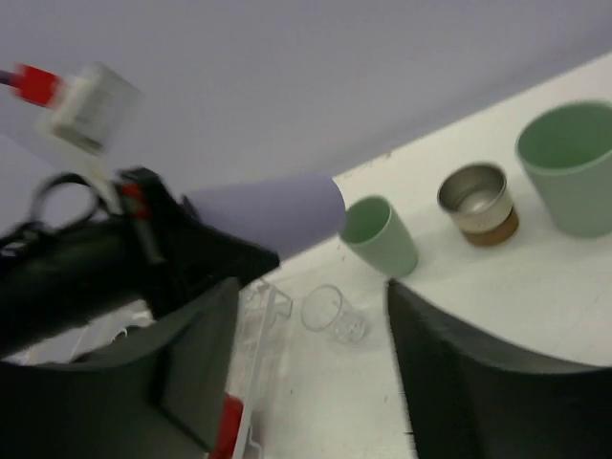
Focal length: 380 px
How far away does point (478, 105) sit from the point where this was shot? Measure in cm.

64cm

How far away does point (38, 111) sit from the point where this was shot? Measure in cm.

74cm

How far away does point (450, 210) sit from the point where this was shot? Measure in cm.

43cm

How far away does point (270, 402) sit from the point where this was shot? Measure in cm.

53cm

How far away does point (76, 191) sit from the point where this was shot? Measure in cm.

89cm

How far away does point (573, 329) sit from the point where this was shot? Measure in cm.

36cm

